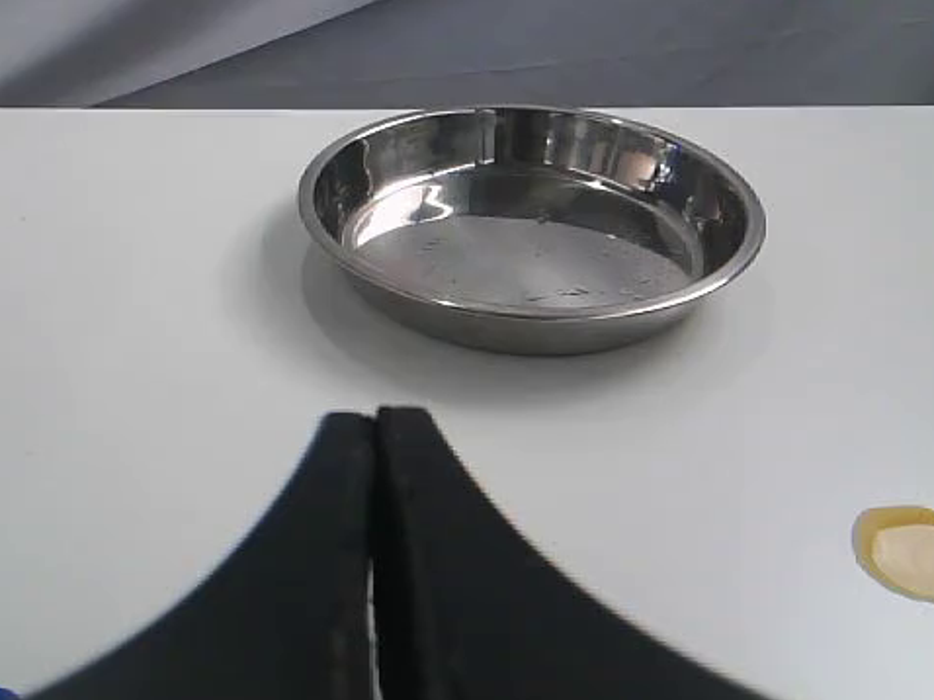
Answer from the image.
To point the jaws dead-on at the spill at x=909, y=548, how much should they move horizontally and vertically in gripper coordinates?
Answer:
Right: 19.2 centimetres and down: 14.5 centimetres.
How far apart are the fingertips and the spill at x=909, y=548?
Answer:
30.5 centimetres.
